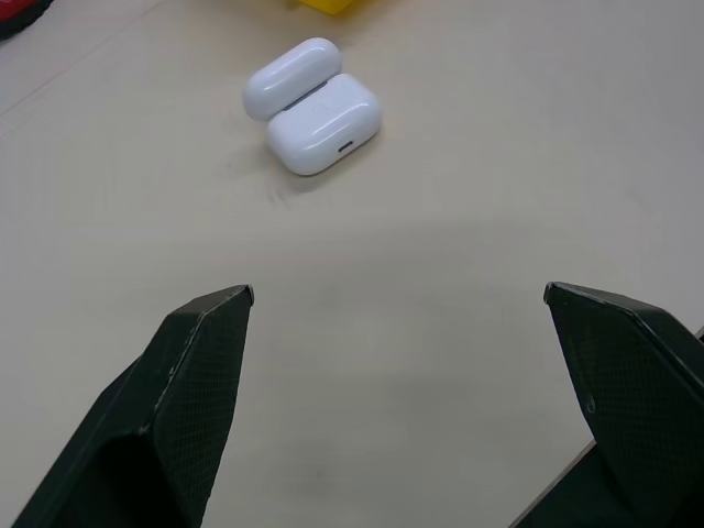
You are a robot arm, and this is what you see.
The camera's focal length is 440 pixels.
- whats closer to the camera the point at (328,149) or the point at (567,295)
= point at (567,295)
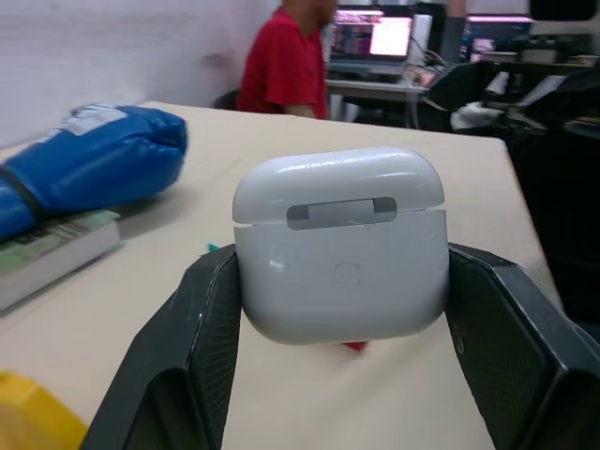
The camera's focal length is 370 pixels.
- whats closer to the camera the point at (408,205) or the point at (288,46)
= point at (408,205)
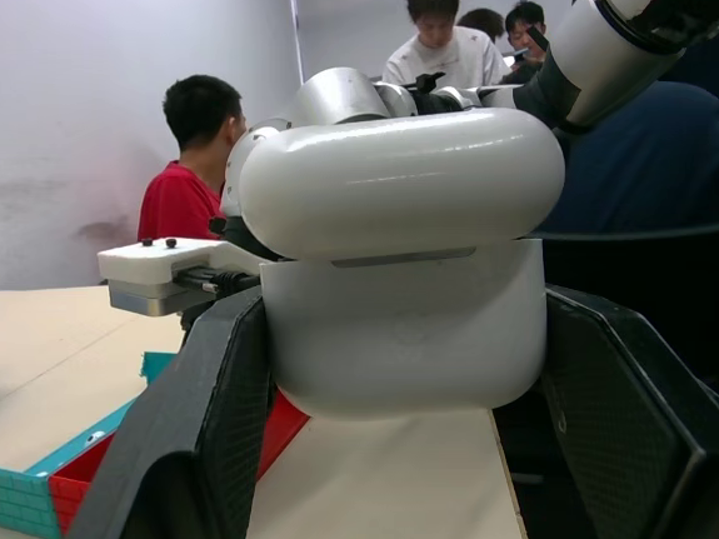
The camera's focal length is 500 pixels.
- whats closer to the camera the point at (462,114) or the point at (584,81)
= point at (462,114)
